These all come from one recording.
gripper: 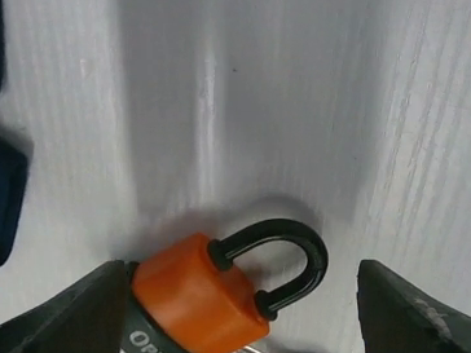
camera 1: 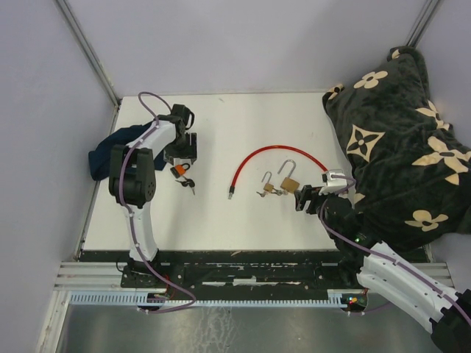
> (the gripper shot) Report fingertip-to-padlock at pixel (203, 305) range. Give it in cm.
roughly 1.8 centimetres
